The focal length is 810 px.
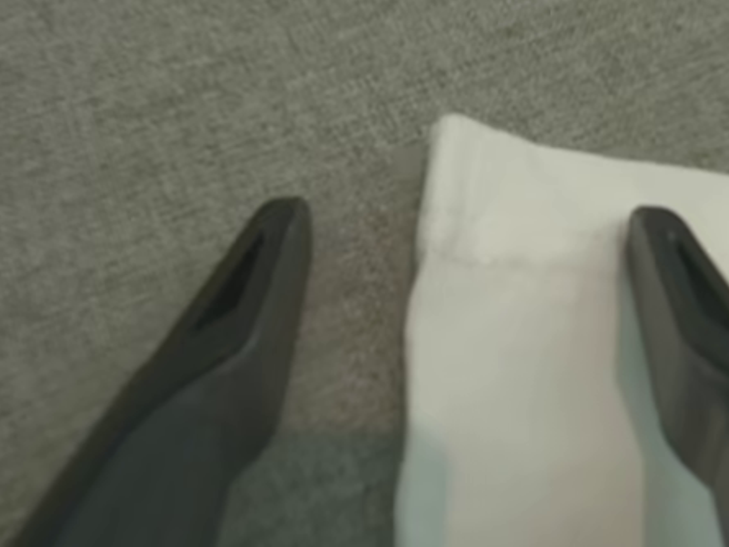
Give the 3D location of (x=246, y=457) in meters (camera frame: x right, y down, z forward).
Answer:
(-0.012, 0.019, 0.085)

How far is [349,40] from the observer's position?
0.102 m

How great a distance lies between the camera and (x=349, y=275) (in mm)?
93

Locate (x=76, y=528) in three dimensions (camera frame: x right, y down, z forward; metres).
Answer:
(-0.022, 0.020, 0.067)

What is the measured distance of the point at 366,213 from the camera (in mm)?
95

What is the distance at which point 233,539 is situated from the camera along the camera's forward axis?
0.086 meters

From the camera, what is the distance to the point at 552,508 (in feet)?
0.281

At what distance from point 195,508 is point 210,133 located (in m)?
0.045

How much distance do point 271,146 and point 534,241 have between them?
0.034 m

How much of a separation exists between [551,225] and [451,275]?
14 millimetres

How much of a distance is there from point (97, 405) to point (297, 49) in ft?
0.159

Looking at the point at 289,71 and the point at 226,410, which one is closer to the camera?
the point at 226,410

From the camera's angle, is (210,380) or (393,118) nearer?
(210,380)

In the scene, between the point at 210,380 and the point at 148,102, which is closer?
the point at 210,380

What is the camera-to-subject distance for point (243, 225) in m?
0.093

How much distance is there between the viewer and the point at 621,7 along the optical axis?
4.14 inches

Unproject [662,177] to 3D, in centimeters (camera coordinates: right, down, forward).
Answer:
(3.8, -1.2, 9.7)

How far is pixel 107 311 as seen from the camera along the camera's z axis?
0.092 m

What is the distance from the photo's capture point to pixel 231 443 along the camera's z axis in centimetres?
8.1
